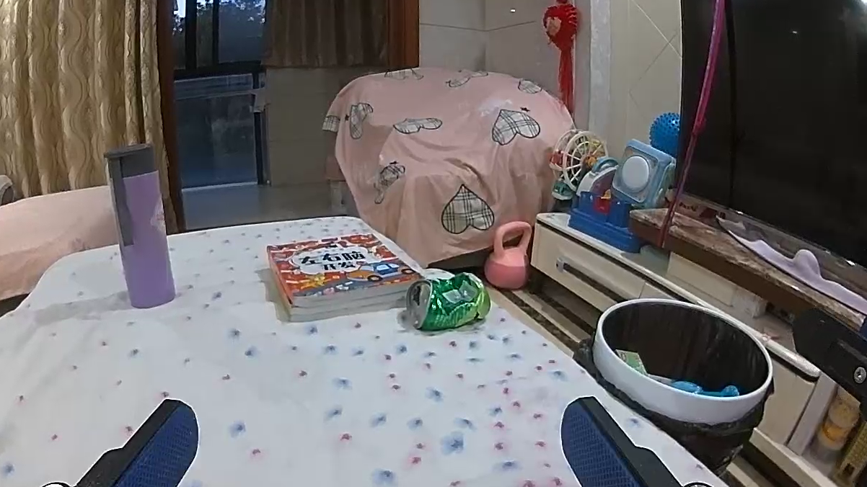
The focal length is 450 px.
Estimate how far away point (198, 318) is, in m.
0.478
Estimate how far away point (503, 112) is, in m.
1.661
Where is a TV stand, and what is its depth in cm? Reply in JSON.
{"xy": [686, 284], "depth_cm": 97.4}
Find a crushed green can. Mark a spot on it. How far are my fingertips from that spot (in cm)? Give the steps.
Where the fingertips would meet: pixel (373, 390), depth ≈ 13.1 cm
Crushed green can: pixel (449, 300), depth ≈ 48.3 cm
Forward = object depth - fingertip depth = 48.3 - 13.1 = 35.2 cm
Right of the fingertips ≈ 8.3 cm
Down from the fingertips ≈ -0.6 cm
Total distance = √(forward² + right² + down²) = √(35.2² + 8.3² + (-0.6)²) = 36.2 cm
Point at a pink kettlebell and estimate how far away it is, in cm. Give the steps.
Location: (509, 253)
Edge pixels: (504, 290), (510, 222)
Size in pixels = √((510 - 504)² + (290 - 222)²) = 68 px
True size ≈ 26.7 cm
Distance = focal length · true size / size in pixels = 450 · 26.7 / 68 = 176.7 cm
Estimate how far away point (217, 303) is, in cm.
51.0
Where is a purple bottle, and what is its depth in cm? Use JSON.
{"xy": [141, 227], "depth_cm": 46.3}
